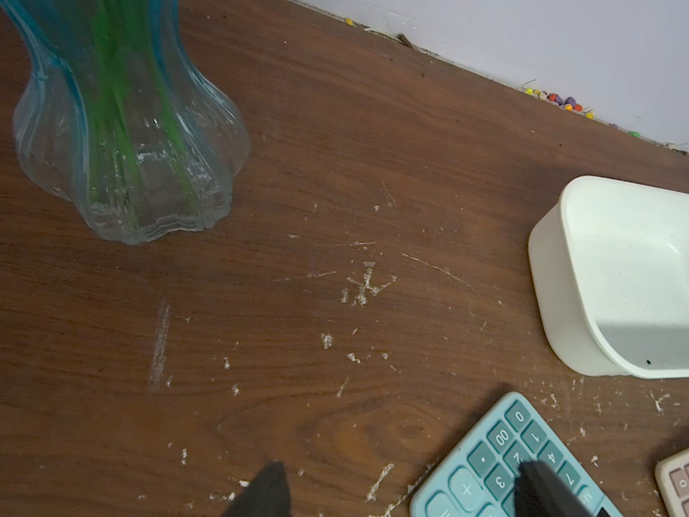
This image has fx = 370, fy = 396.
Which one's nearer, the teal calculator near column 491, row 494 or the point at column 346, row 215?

That's the teal calculator near column 491, row 494.

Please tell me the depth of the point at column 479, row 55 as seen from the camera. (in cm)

44.5 cm or so.

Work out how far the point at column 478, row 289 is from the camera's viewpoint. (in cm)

31.4 cm, roughly.

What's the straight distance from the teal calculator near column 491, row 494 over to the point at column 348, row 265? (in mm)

I'd say 181 mm.

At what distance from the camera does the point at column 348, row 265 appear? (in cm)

The point at column 348, row 265 sits about 29.9 cm away.

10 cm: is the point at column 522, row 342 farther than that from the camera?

Yes

